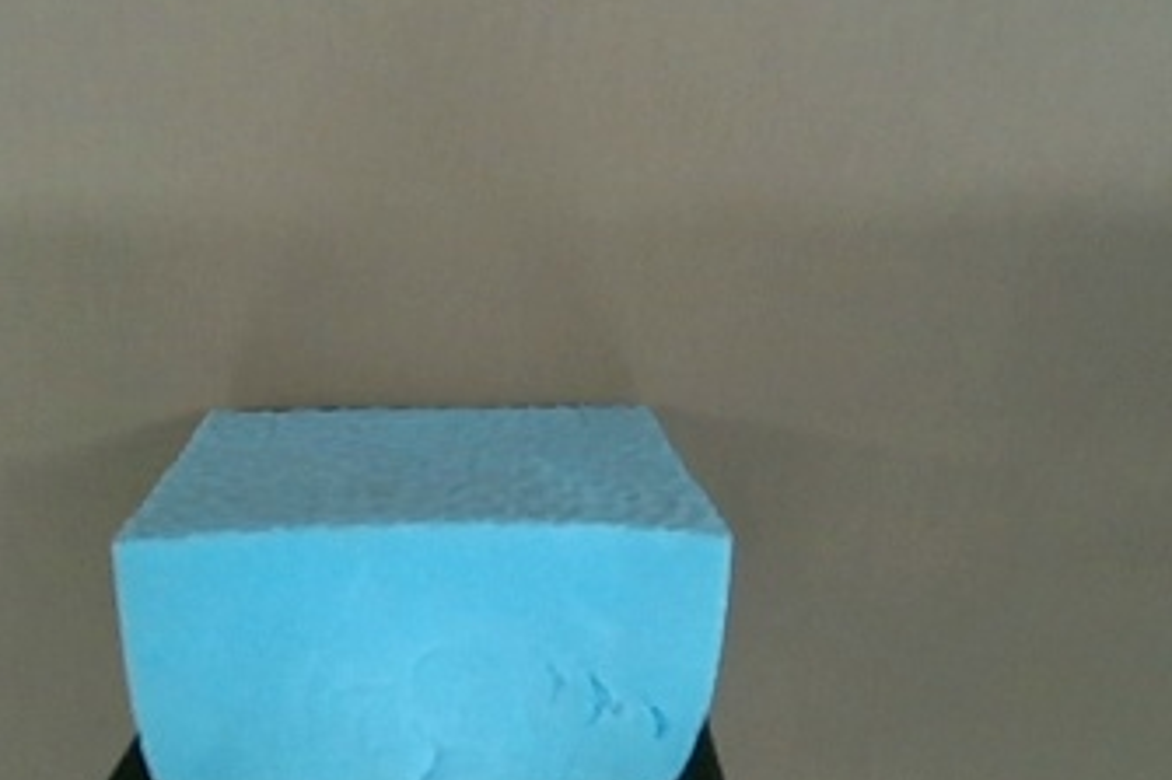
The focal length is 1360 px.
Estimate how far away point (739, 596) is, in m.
0.19
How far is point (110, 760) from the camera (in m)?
0.19
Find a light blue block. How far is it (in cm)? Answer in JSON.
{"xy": [425, 634], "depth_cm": 12.6}
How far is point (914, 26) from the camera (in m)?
0.18
